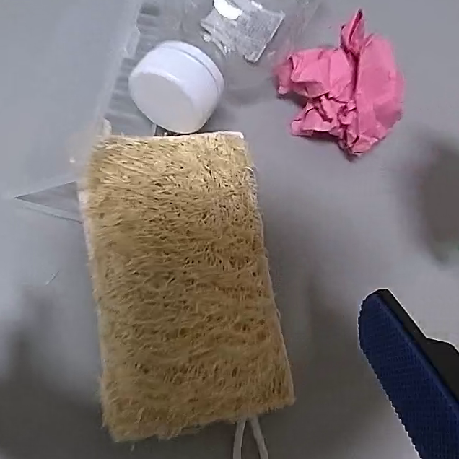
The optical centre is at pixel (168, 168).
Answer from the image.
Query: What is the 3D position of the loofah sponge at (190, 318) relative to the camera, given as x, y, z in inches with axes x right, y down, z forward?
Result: 0.2, 1.7, 5.1
